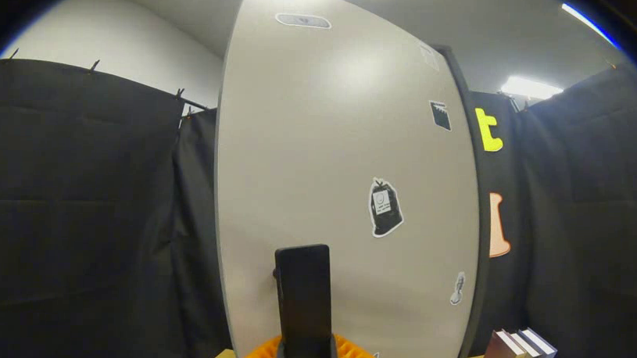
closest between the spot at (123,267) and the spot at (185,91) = spot at (123,267)
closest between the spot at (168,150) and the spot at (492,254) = spot at (492,254)
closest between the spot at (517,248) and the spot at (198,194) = spot at (517,248)
